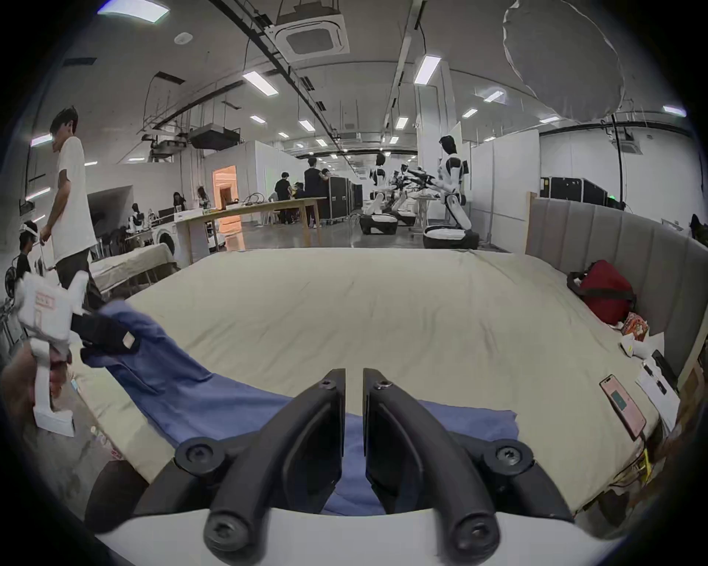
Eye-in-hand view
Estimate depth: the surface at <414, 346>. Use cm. About 37.0 centimetres
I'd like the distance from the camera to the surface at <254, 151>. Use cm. About 540.0 centimetres
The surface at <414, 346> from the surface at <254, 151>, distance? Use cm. About 747.8 centimetres
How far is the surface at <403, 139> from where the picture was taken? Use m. About 6.882 metres
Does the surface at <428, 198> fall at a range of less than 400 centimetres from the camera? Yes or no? Yes
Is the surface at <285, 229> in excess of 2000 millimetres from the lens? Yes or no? Yes
